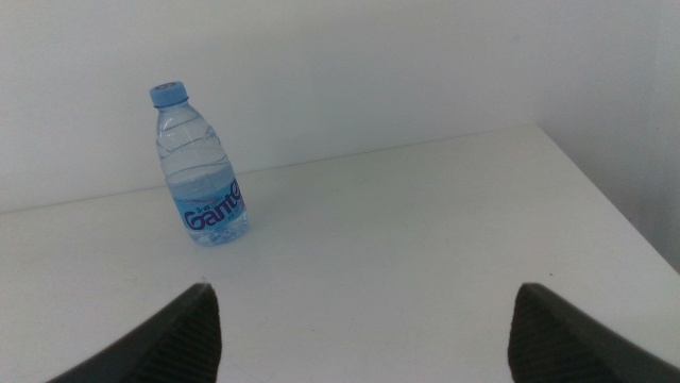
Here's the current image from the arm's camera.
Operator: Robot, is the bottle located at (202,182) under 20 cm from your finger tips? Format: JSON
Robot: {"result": false}
